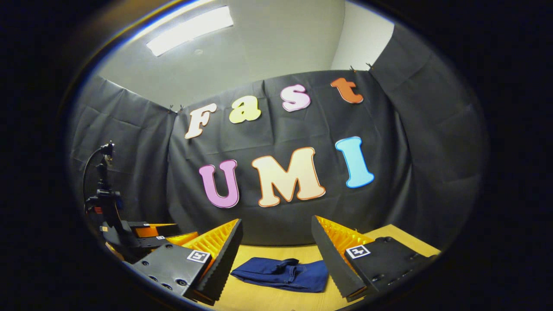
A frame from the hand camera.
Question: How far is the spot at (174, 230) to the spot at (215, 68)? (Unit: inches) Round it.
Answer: roughly 89 inches

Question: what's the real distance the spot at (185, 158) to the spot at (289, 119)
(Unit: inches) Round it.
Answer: roughly 33 inches

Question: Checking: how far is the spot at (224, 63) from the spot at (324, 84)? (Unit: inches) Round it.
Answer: roughly 59 inches

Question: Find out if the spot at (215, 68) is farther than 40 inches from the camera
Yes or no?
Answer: yes

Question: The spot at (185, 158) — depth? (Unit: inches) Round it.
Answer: roughly 36 inches

